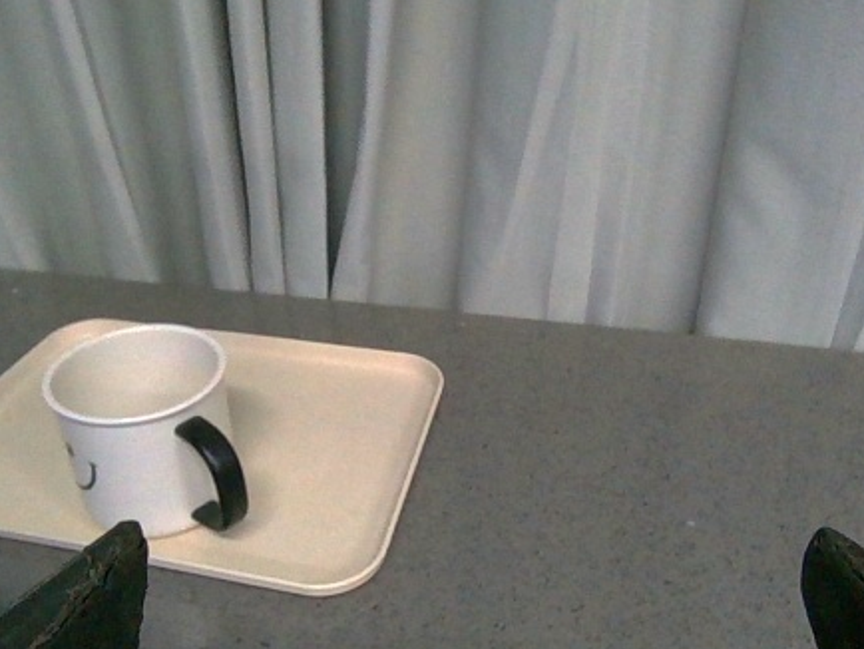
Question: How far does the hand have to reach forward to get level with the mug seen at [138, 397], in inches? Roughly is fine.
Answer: 12 in

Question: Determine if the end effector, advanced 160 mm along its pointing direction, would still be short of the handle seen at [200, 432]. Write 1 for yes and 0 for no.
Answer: 1

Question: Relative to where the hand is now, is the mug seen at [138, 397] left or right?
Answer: left

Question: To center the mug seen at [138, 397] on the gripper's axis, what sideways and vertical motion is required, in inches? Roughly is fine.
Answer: left by 7 in, down by 7 in

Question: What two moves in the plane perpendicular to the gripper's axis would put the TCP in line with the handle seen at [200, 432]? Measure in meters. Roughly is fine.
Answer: left by 0.11 m, down by 0.15 m

